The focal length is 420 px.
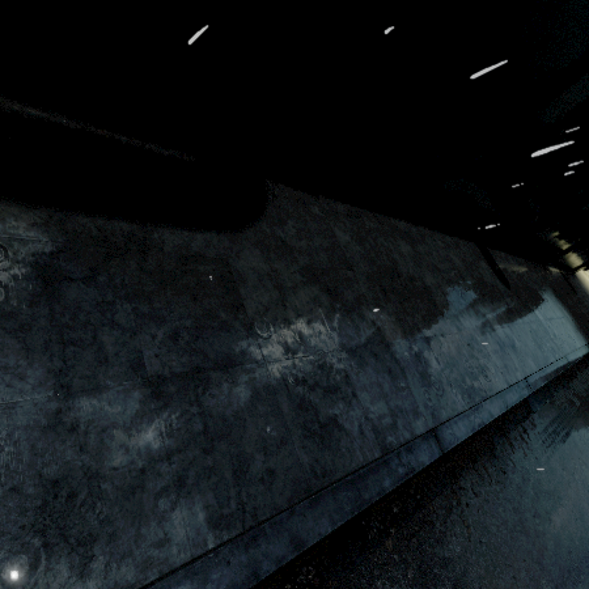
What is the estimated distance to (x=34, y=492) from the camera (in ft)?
8.17

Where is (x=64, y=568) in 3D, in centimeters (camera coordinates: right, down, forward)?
(-127, 151, 242)

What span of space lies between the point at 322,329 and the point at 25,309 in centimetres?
318

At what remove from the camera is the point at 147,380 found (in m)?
3.30

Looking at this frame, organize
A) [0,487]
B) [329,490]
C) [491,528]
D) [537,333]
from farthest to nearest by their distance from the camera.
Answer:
[537,333] > [491,528] > [329,490] > [0,487]

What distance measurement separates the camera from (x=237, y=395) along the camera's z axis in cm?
381

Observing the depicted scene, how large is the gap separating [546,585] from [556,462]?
3.37 m

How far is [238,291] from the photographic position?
14.8ft

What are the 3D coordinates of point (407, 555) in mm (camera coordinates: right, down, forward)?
(1216, 2786, 4624)

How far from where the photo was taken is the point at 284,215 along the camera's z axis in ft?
19.7

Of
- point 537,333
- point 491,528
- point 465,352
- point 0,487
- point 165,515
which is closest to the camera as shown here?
point 0,487

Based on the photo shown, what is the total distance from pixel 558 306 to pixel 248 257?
16.7 meters

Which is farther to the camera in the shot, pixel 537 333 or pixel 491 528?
pixel 537 333

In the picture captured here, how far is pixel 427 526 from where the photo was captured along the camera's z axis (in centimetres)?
507

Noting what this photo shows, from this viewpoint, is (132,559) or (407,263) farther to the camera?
(407,263)

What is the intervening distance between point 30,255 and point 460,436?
575 centimetres

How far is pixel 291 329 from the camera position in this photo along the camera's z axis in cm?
480

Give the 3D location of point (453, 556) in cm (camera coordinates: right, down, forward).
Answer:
(189, 310, 512)

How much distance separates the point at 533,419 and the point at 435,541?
18.2ft

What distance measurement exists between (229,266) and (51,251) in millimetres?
1786

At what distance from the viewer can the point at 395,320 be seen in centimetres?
667

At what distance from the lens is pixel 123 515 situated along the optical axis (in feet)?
9.00

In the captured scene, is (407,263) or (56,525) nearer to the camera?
(56,525)
